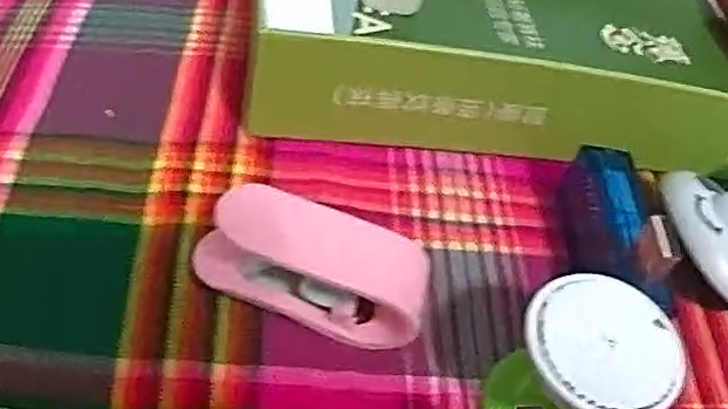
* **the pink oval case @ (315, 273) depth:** 0.142 m
